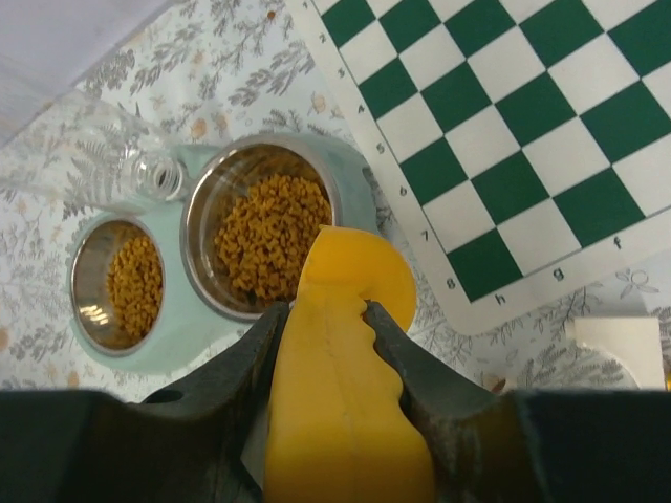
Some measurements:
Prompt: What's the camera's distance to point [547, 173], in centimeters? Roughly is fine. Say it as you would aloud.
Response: twenty-nine centimetres

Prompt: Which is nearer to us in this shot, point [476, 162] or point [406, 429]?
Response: point [406, 429]

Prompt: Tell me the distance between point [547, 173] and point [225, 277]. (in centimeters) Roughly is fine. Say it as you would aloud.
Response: twenty-three centimetres

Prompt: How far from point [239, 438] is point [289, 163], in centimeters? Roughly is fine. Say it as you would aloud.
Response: twenty-seven centimetres

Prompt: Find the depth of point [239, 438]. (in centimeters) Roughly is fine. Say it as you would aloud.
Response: eight centimetres

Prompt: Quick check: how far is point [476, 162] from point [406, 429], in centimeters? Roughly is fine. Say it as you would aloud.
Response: twenty-seven centimetres

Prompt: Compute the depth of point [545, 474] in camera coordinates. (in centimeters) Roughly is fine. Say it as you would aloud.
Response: four centimetres

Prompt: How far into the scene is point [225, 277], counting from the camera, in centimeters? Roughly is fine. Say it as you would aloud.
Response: thirty-four centimetres

